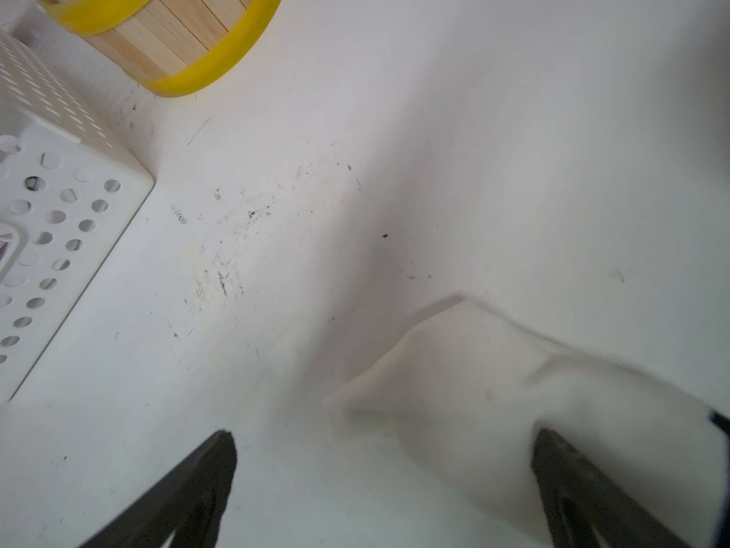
Straight-line distance, gripper fingertips to the white basket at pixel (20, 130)? A rough figure will do.
22 cm
